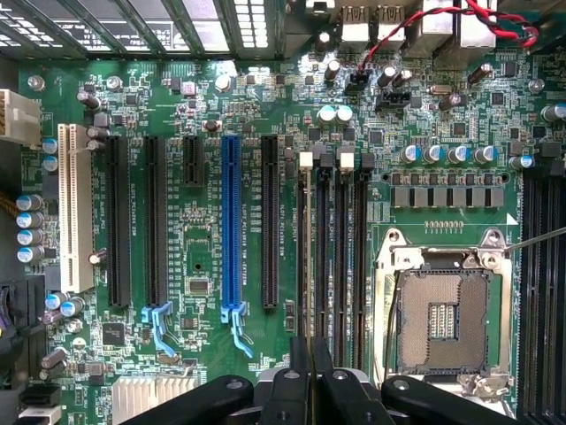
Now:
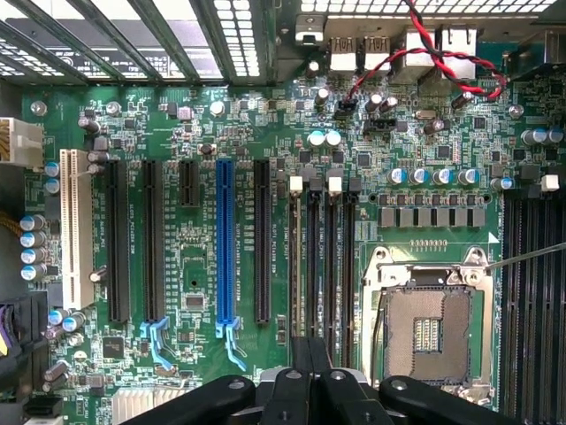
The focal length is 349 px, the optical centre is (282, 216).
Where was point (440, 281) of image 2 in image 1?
[456, 264]
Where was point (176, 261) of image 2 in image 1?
[179, 243]
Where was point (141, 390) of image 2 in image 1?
[142, 379]
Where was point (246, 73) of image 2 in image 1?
[253, 44]
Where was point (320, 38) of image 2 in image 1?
[332, 5]
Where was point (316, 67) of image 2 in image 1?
[326, 38]
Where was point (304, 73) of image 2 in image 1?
[314, 47]
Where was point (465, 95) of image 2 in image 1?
[483, 67]
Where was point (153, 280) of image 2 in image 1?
[155, 263]
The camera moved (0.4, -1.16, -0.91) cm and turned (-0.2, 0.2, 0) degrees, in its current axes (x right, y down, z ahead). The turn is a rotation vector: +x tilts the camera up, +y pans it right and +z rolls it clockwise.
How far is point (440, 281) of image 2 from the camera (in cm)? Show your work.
Same point in image 1: (456, 264)
Lens distortion: small
Without the rotation = (456, 264) rotated by (0.2, -0.2, 0) degrees = (454, 263)
Disparity in y = 263 − 281 = -18 px
Pixels from centre = 263 − 216 = 47 px
Depth = (focal length × move down − pixels from centre × move ahead) / disparity = (349 × (-1.16) − 47 × (-0.91)) / (-18) = (-404.84 − (-42.77)) / (-18) = -362.07 / (-18) = 20.1 cm
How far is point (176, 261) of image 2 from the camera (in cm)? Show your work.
Same point in image 1: (179, 243)
Lens distortion: small
Without the rotation = (179, 243) rotated by (0.2, -0.2, 0) degrees = (178, 242)
Disparity in y = 242 − 261 = -19 px
Pixels from centre = 242 − 216 = 26 px
Depth = (focal length × move down − pixels from centre × move ahead) / disparity = (349 × (-1.16) − 26 × (-0.91)) / (-19) = (-404.84 − (-23.66)) / (-19) = -381.18 / (-19) = 20.1 cm
